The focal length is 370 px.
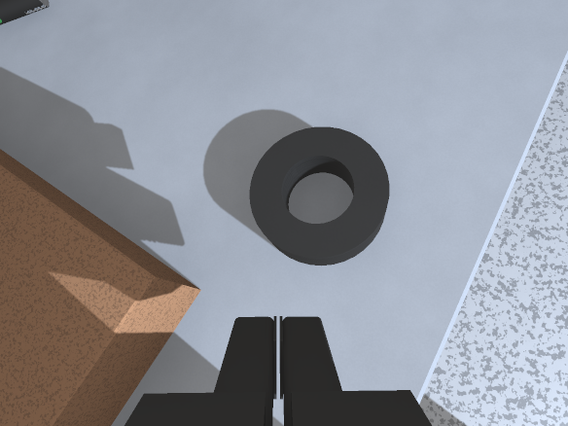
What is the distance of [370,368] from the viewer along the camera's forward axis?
0.511 ft

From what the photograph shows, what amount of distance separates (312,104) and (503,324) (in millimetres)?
772

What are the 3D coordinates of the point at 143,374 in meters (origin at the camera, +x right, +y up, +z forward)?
(-0.064, -0.074, 0.169)

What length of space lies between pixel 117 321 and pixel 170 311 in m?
0.030

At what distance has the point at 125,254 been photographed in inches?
5.70

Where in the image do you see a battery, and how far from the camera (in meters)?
(10,7), 0.250 meters

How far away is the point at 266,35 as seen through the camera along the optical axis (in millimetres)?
219

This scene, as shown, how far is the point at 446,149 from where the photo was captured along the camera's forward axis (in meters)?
0.179

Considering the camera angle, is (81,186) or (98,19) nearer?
(81,186)

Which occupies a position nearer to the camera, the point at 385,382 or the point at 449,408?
the point at 385,382

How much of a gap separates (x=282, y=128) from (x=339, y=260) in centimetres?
7.8

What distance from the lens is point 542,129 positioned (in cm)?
87.4

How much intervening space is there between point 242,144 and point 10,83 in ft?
0.553

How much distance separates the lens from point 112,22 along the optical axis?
244mm

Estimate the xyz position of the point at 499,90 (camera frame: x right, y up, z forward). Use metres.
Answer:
(0.106, 0.060, 0.183)

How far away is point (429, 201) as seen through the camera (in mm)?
172

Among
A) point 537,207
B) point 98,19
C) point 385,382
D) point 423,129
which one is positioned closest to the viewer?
point 385,382

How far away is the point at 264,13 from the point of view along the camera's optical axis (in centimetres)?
22.4
